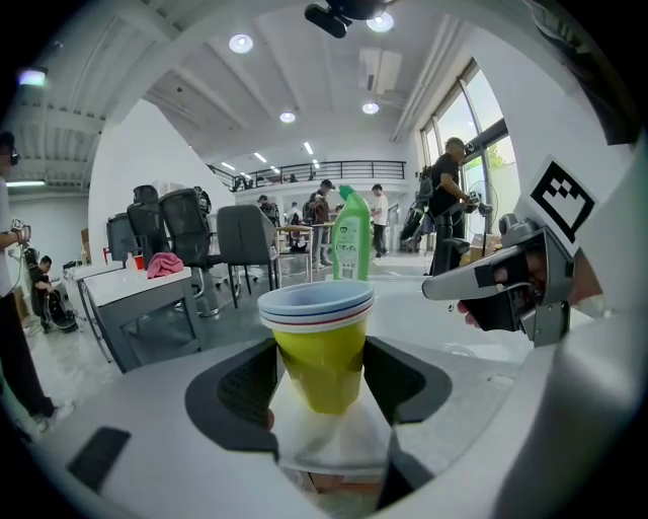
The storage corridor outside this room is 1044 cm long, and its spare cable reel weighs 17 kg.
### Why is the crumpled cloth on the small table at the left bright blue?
It isn't blue; it's pink.

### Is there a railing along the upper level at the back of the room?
Yes, there is.

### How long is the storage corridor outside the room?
1044 cm

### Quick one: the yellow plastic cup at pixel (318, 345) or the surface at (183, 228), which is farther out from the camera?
surface at (183, 228)

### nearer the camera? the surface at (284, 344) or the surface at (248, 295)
surface at (284, 344)

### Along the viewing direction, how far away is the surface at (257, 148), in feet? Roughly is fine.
17

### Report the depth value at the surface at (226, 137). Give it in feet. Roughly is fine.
16

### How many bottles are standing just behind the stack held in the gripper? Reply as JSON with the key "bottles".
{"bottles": 1}

